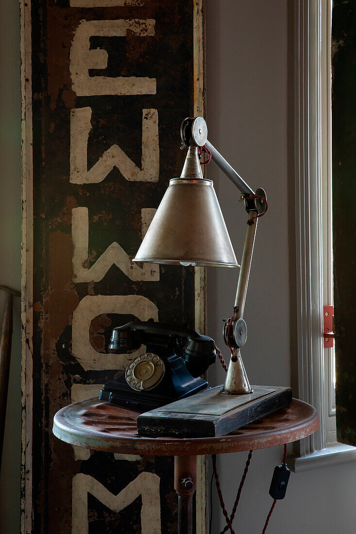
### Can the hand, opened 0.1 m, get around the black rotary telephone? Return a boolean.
False

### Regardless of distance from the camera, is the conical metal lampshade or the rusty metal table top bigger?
The rusty metal table top.

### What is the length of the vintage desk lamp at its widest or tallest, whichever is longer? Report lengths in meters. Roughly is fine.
0.5 m.

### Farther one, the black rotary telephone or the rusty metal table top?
The black rotary telephone.

